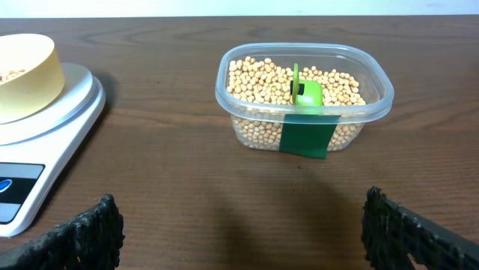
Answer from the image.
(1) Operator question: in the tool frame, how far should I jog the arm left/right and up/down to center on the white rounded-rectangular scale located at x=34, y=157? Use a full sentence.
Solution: To center the white rounded-rectangular scale located at x=34, y=157 on the tool axis, the gripper moves 19.9 cm to the left and 4.7 cm down.
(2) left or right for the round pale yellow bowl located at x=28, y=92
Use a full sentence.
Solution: The side of the gripper that the round pale yellow bowl is on is the left.
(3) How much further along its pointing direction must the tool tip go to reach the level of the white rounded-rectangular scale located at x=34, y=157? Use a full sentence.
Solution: The along-axis distance from the fingertips to the white rounded-rectangular scale works out to 13.0 cm.
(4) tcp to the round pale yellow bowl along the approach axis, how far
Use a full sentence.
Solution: The remaining forward travel before the fingers are even with the round pale yellow bowl is 15.3 cm.
